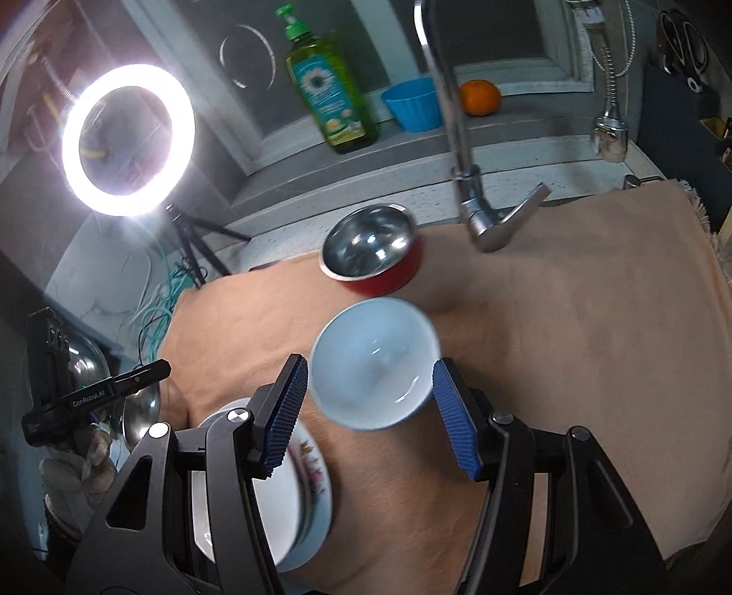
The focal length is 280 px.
### Distance of the spot at 361,136 from camera < 20 centimeters? Yes or no?
no

### Distance of the spot at 562,318 from camera < 40 centimeters? Yes or no?
yes

### Distance of the spot at 219,394 from camera < 43 centimeters? Yes or no?
yes

### Distance of the spot at 143,395 from camera < 20 centimeters? Yes or no?
no

### Distance of the spot at 261,331 from camera < 17 centimeters? Yes or no?
no

### Distance of the spot at 438,60 from camera < 28 centimeters? Yes or no?
yes

### Estimate the distance from the camera to the spot at 522,243.
27.9 centimeters

